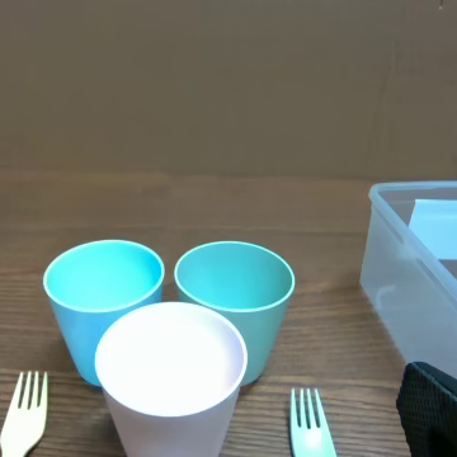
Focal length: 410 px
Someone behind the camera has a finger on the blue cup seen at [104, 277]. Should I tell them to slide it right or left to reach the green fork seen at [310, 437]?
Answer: Right
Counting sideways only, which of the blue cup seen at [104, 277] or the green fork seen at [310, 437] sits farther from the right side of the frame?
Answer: The blue cup
